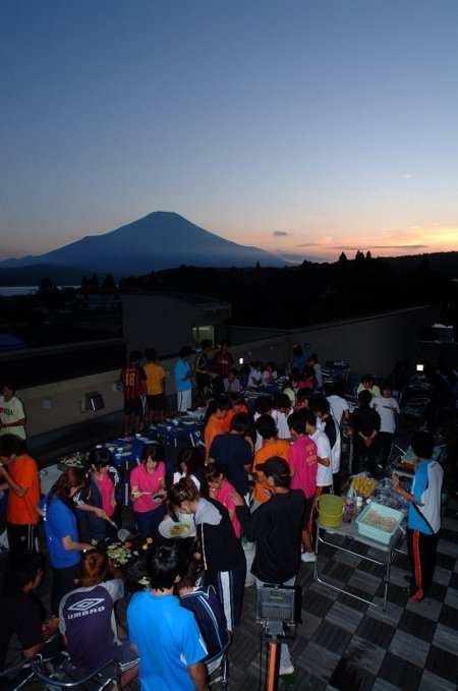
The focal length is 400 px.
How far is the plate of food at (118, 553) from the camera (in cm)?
401.4
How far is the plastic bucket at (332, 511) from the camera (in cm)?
446.9
